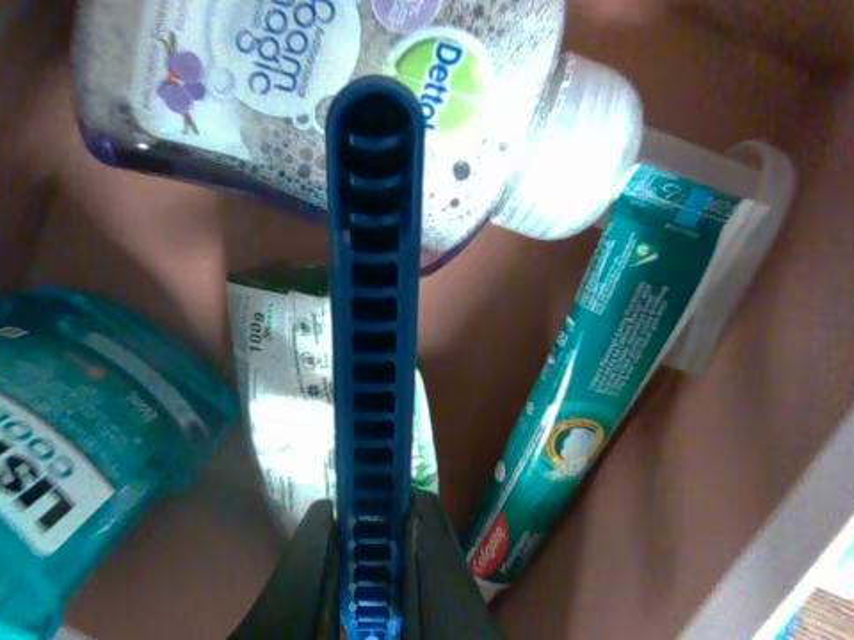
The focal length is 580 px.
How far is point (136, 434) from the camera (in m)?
0.14
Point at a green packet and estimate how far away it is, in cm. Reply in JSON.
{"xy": [276, 296], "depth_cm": 14.4}
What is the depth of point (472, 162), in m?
0.13
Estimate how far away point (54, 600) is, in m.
0.10
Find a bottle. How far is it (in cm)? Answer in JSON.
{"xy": [209, 77], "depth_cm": 12.8}
